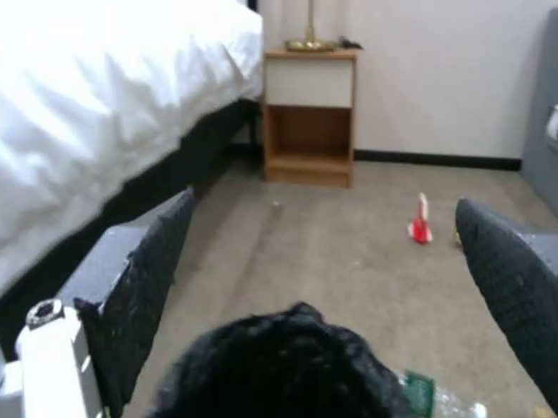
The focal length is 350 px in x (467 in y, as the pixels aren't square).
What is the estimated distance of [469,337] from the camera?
0.831 m

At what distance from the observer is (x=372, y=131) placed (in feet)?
5.865

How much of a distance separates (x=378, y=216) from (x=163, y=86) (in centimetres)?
88.5

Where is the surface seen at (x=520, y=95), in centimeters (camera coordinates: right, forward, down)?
(115.0, 157.2, -40.7)

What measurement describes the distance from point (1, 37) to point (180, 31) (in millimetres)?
483

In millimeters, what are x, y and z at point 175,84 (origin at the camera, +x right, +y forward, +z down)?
(-245, 833, -222)

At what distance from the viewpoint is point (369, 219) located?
132.4cm

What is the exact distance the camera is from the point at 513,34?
4.973 ft

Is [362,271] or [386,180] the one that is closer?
[362,271]

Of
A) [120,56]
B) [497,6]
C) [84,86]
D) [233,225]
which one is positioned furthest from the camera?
[497,6]

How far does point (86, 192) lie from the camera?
589mm

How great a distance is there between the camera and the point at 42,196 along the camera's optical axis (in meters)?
0.507

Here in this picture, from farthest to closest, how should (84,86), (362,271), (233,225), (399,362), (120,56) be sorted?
(233,225) → (362,271) → (399,362) → (120,56) → (84,86)

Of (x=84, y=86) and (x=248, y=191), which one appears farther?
(x=248, y=191)

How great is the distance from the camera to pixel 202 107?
1.061m

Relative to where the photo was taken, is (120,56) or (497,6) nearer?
(120,56)

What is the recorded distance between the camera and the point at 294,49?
1489 mm

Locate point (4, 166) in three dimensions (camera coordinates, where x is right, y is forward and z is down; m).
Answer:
(-0.351, 0.458, -0.041)

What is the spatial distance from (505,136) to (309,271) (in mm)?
1246

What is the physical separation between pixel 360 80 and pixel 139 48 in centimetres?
124.8

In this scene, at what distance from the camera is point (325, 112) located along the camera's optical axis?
1.741 m

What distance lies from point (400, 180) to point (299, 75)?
1.996 ft

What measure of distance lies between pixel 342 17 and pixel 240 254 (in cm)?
107.5
